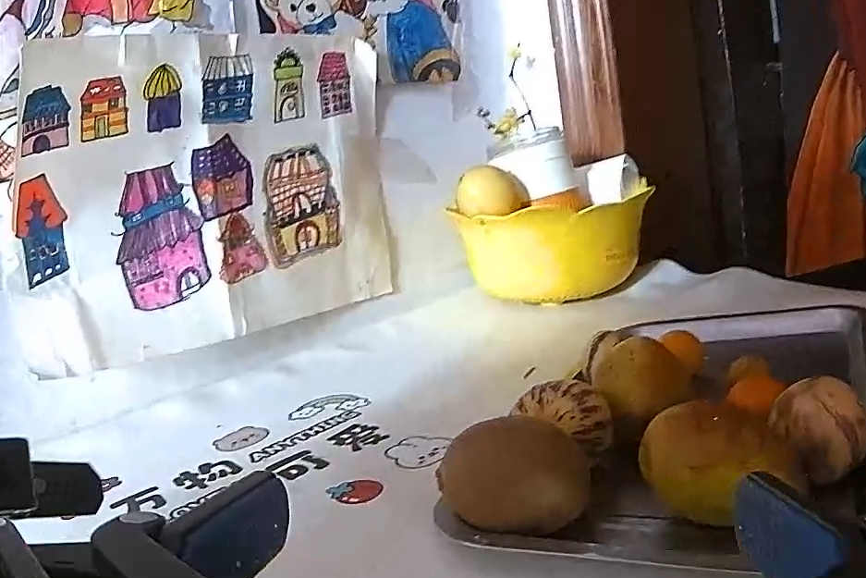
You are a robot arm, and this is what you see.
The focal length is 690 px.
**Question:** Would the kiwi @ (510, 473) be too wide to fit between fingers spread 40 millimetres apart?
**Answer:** yes

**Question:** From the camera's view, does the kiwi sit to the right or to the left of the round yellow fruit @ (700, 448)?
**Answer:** left

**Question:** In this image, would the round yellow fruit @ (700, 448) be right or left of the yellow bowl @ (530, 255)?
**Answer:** right

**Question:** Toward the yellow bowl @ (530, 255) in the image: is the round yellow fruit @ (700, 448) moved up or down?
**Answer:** up

